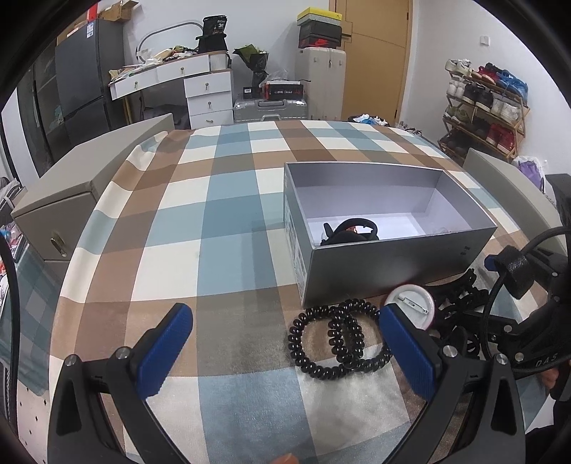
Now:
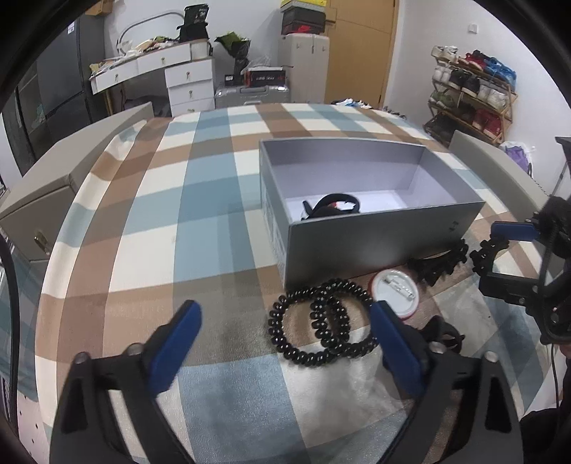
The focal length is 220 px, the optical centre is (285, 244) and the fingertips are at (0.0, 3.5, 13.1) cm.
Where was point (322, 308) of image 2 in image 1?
[338, 326]
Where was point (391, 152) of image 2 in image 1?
[410, 176]
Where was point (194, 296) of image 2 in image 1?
[216, 310]
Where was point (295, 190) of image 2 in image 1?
[316, 211]
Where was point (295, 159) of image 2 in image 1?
[318, 181]
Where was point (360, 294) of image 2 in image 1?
[375, 314]
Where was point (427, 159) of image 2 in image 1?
[443, 182]
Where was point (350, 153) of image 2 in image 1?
[370, 177]
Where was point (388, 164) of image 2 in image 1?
[406, 188]
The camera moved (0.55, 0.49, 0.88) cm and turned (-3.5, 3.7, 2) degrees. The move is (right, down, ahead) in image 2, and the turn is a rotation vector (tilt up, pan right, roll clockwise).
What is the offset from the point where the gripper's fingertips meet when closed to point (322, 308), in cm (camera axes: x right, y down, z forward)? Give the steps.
Match in image 1: (338, 326)
Lens distortion: small
Without the rotation = (338, 326) rotated by (3.5, -3.7, -2) degrees = (325, 308)
Shift in x = 325 - 322 = 3 px, too small to triangulate
Depth ≈ 13.4 cm
Right of the camera = (x - centre x) * depth / focal length = (322 - 285) * 13.4 / 220 = 2.3 cm
Down from the camera = (y - centre y) * depth / focal length = (308 - 244) * 13.4 / 220 = 3.9 cm
From the fingertips = (right, down, depth) - fingertips = (2.3, 3.9, 13.4) - (0.0, 3.5, 13.1) = (2.3, 0.4, 0.3) cm
Between the fingers? maybe
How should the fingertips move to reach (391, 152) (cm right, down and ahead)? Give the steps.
Match in image 1: (410, 176)
Lens distortion: too large to triangulate
Depth ≈ 18.7 cm
Right of the camera ≈ 10.5 cm
Down from the camera ≈ -9.1 cm
From the fingertips = (right, down, depth) - fingertips = (10.5, -9.1, 18.7) - (0.0, 3.5, 13.1) = (10.5, -12.6, 5.6) cm
Between the fingers? no
